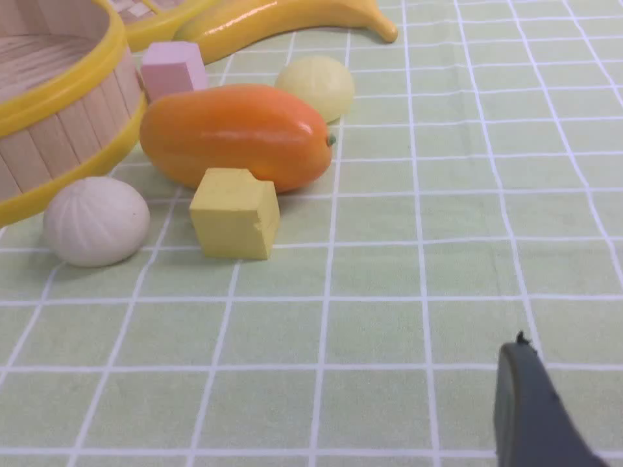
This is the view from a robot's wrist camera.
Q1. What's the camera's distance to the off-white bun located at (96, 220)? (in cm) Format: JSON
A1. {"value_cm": 30.5}

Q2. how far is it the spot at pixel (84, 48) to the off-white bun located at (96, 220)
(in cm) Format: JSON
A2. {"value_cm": 21.7}

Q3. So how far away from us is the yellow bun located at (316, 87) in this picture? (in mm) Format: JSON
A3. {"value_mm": 389}

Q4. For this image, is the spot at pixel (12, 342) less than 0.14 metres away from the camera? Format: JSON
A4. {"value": false}

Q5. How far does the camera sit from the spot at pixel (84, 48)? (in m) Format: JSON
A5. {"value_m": 0.463}

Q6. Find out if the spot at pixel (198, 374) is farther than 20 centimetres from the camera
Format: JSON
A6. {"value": true}

